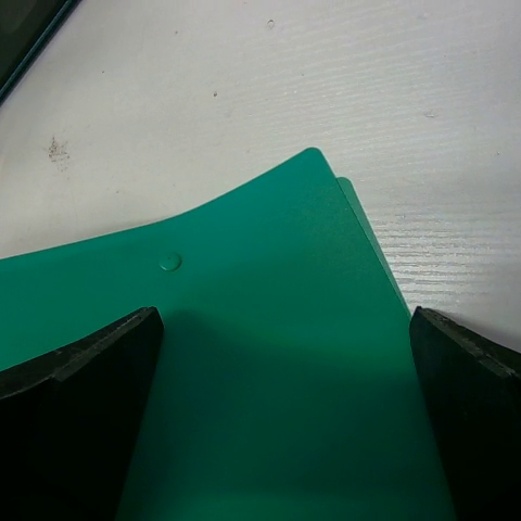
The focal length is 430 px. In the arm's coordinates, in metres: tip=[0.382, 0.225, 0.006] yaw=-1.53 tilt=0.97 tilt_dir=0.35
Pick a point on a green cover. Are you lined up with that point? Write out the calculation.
Green cover: pixel (284, 413)
Spot straight below the gripper: (282, 318)
Gap right in the image: about 0.004 m
Gap up in the image: about -0.030 m
Image right, in the arm's axes = (cos(yaw), sin(yaw)) = (cos(-1.53), sin(-1.53)) = (0.041, -0.999)
Image up, in the arm's axes = (-sin(yaw), cos(yaw)) = (0.999, 0.041)
Move = gap right * image right + gap up * image up = 0.004 * (0.041, -0.999) + (-0.030) * (0.999, 0.041) = (-0.030, -0.005) m
Target = tip + move = (0.382, 0.225) + (-0.030, -0.005) = (0.352, 0.220) m
Length of the move = sqrt((-0.030)^2 + (-0.005)^2) = 0.030 m
Lined up (within 0.02 m)? 0.030 >= 0.02, so no
